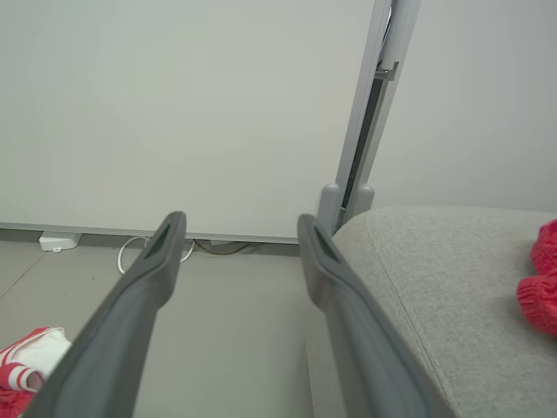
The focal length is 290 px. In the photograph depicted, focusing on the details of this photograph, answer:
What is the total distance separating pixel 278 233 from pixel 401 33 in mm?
486

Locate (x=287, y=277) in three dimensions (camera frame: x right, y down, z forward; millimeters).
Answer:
(21, 176, 735)

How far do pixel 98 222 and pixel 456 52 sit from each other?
0.864 metres

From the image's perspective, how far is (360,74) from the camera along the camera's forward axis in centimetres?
55.4

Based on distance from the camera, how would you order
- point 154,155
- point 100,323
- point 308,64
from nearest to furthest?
point 100,323 < point 308,64 < point 154,155

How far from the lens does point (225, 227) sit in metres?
0.718

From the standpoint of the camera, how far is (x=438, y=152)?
649 mm

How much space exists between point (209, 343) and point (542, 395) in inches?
19.95

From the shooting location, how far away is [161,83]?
20.79 inches

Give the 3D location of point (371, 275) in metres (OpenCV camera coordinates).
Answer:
(0.095, 0.069, 0.306)

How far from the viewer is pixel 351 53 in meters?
0.533

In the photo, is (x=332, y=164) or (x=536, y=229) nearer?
(x=536, y=229)

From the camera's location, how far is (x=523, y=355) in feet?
0.661

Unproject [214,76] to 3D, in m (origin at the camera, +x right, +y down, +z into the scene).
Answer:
(-0.123, -0.254, 0.531)

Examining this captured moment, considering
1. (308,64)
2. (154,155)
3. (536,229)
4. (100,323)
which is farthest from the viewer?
(154,155)

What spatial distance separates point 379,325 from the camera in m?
0.067

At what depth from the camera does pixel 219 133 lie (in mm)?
589

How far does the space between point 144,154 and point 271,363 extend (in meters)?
0.507

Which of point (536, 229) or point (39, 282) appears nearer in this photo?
point (536, 229)

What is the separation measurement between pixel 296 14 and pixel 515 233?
45.8cm

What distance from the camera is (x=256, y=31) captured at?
1.636ft

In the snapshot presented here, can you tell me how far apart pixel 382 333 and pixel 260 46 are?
0.555 metres

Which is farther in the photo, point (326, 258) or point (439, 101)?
point (439, 101)
